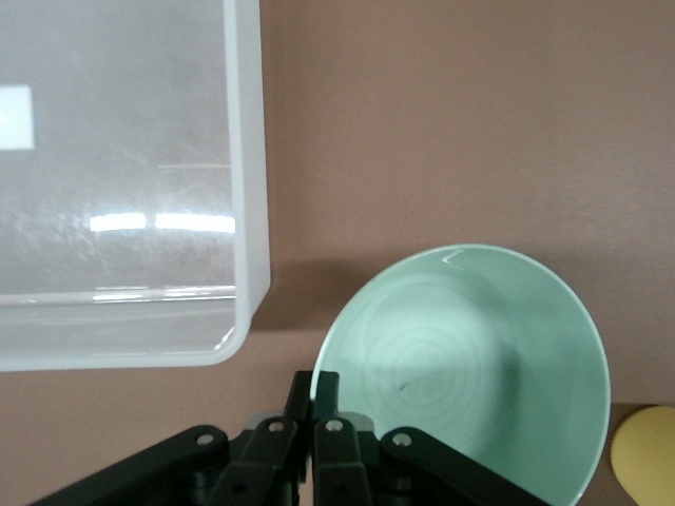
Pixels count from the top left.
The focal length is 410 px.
Find the depth of pixel (251, 40). Answer in cm. Number only.
Answer:
17.7
Depth estimate for pixel (524, 99), please. Answer in cm. Number only.
Answer:
23.0
What's the z-distance of pixel (454, 439) from the camera? Answer in cm. Number only.
Answer:
20.2
How much is the distance from pixel (27, 283) to pixel (610, 97)? Answer in cm. Number only.
Answer:
34.8
What's the spatial distance between pixel (56, 192) and pixel (656, 368)? Answer in cm. Number only.
Answer:
35.8
Give me the range from the camera to pixel (610, 97). Answer in cm. Number only.
Answer:
23.0
